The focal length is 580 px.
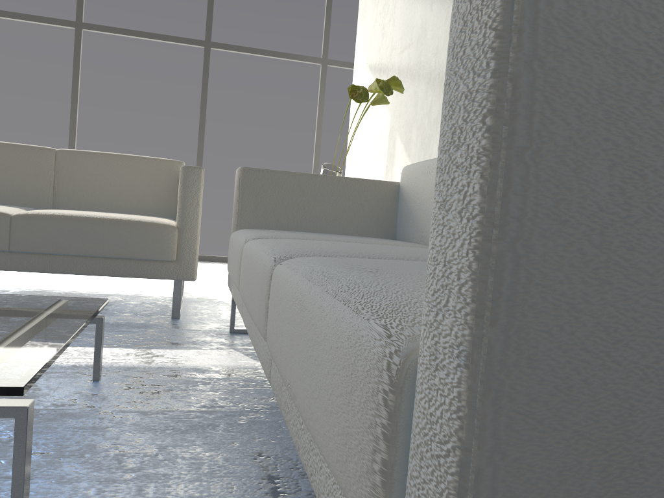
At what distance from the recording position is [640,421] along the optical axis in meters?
0.30

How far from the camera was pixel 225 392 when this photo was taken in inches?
53.9

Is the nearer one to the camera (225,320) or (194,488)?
(194,488)

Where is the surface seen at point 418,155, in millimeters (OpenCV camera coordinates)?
(391, -421, 2599)

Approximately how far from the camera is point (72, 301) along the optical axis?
4.41ft

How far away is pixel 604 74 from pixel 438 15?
2.41m

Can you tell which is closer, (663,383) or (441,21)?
(663,383)

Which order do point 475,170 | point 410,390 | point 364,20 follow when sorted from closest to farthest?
1. point 475,170
2. point 410,390
3. point 364,20

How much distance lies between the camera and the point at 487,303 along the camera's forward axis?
275mm

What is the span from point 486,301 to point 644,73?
14 cm

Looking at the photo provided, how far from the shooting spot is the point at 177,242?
7.19ft

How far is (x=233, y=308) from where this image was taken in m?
2.04

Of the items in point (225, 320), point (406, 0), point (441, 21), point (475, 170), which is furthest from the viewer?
point (406, 0)

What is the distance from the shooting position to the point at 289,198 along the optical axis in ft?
6.72

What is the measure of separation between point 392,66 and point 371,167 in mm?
569

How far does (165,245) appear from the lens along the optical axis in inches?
85.2

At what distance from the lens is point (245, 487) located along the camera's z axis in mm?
907

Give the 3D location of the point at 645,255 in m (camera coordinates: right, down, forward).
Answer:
(0.16, 0.00, 0.29)

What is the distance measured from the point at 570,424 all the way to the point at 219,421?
0.99 m

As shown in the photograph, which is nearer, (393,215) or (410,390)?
(410,390)

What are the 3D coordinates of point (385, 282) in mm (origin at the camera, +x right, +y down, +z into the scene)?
(49, 31, 528)

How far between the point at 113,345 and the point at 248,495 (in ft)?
3.28

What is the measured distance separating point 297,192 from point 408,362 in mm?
1726
